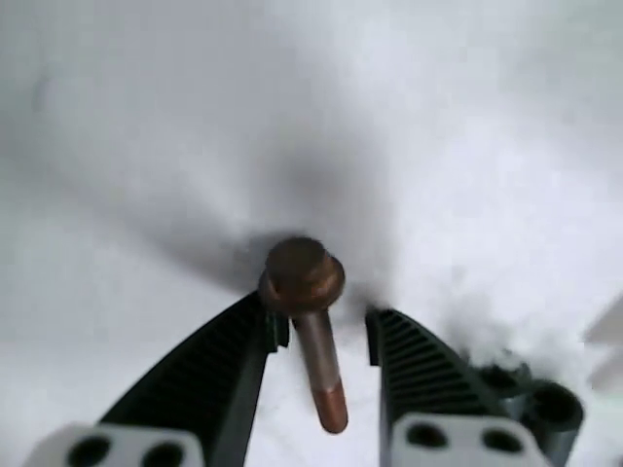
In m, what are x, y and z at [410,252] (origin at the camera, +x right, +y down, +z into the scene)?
(0.024, 0.005, 0.108)

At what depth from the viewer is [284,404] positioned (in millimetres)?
148

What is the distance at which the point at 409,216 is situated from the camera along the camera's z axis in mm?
102

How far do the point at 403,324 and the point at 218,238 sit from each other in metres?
0.05

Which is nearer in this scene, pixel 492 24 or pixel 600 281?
pixel 492 24

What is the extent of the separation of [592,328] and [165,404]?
0.11 metres

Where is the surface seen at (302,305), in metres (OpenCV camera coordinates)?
(-0.002, 0.018, 0.106)

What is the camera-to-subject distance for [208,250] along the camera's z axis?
10.7 cm

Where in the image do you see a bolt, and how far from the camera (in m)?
(302, 277), 0.102 m

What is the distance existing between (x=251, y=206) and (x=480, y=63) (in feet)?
0.18

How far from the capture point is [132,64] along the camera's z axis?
83 mm

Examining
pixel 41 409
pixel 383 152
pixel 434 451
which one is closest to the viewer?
pixel 434 451

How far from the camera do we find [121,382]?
13.8cm

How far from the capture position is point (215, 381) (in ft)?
0.31

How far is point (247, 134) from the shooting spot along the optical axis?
0.297ft

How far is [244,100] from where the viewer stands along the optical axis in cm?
8.6

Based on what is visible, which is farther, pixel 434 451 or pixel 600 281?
pixel 600 281

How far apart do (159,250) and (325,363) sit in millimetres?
55
